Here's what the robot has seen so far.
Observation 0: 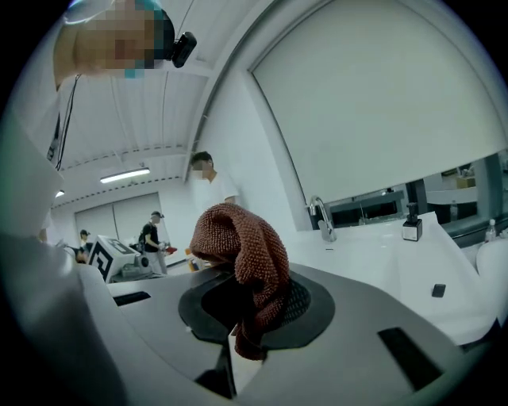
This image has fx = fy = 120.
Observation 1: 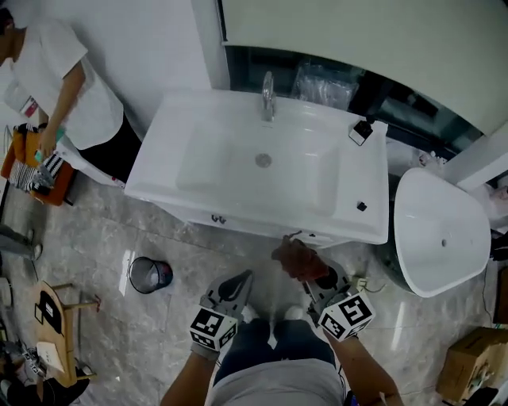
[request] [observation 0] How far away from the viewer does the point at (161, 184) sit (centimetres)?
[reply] The camera sees the point at (161, 184) at a depth of 335.9 cm.
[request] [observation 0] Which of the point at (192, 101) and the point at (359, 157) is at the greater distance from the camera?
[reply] When the point at (192, 101) and the point at (359, 157) are compared by camera distance, the farther is the point at (192, 101).
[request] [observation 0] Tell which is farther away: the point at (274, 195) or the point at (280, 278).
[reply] Checking the point at (274, 195) against the point at (280, 278), the farther from the camera turns out to be the point at (274, 195).
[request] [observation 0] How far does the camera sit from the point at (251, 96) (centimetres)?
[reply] The range from the camera to the point at (251, 96) is 87.5 cm.
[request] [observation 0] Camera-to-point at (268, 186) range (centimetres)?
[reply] The depth of the point at (268, 186) is 92.8 cm.
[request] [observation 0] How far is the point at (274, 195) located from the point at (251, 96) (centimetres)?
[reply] The segment joining the point at (274, 195) and the point at (251, 96) has a length of 91.8 cm.
